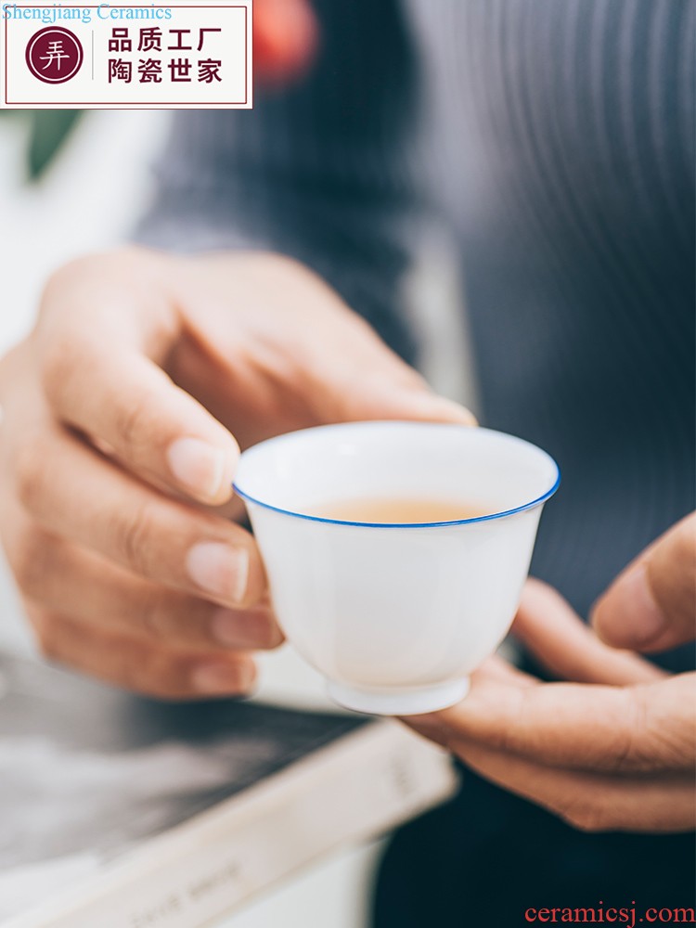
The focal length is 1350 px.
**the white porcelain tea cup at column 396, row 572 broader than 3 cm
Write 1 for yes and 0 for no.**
1

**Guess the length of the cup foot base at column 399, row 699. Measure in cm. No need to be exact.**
Along its longest axis, the cup foot base at column 399, row 699 measures 3 cm.

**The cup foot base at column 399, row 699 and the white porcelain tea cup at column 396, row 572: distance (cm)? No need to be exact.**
The distance separating the cup foot base at column 399, row 699 and the white porcelain tea cup at column 396, row 572 is roughly 4 cm.

